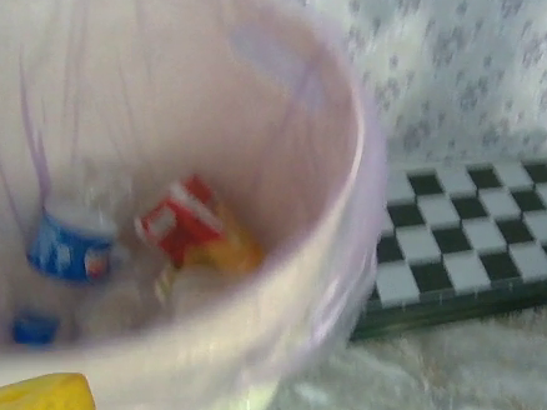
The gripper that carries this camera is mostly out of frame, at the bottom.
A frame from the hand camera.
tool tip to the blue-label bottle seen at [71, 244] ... 33.5 cm.
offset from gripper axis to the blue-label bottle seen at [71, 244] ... Left 19.7 cm; down 10.6 cm.
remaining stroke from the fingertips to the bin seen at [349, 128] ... 16.1 cm.
